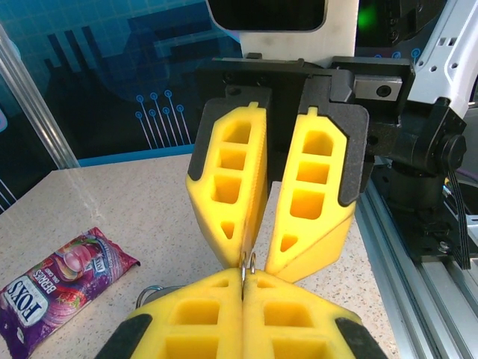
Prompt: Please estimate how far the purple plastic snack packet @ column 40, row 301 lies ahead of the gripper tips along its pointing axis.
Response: 17.5 centimetres

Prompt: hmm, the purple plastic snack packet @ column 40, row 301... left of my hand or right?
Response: Left

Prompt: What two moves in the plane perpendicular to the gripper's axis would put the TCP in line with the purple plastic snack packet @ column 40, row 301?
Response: 24.9 centimetres left / 22.2 centimetres down

